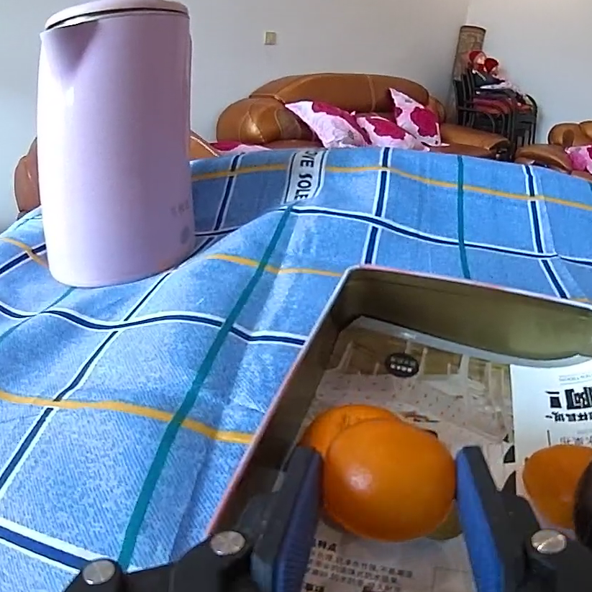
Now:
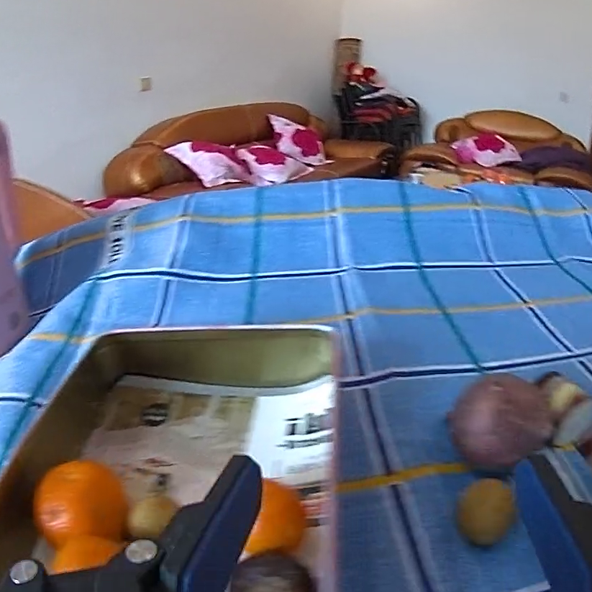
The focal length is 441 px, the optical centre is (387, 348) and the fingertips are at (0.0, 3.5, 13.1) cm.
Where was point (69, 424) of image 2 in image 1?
[317, 358]
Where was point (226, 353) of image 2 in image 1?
[485, 314]
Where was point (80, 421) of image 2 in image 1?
[322, 357]
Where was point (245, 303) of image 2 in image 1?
[460, 268]
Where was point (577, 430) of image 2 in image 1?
out of view
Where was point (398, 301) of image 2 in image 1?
out of view
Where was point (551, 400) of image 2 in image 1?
out of view
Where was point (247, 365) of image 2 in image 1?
[501, 330]
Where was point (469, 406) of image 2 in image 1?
out of view
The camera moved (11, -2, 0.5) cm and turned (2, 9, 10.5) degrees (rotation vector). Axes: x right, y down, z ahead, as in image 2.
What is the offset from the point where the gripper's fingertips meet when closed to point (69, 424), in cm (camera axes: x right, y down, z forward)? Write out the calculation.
Match in image 1: (317, 358)
Lens distortion: too large to triangulate
Depth ≈ 18.8 cm
Right of the camera ≈ -17.0 cm
Down from the camera ≈ 4.0 cm
From the fingertips = (right, down, depth) - fingertips = (-17.0, 4.0, 18.8) - (0.0, 3.5, 13.1) = (-17.0, 0.5, 5.7) cm
Would the fingertips close on that exact spot? no
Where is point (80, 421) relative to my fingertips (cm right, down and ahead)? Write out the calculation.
Match in image 1: (322, 357)
Lens distortion: too large to triangulate
Depth ≈ 20.0 cm
Right of the camera ≈ -17.1 cm
Down from the camera ≈ 4.1 cm
From the fingertips = (right, down, depth) - fingertips = (-17.1, 4.1, 20.0) - (0.0, 3.5, 13.1) = (-17.1, 0.6, 6.9) cm
Would the fingertips close on that exact spot? no
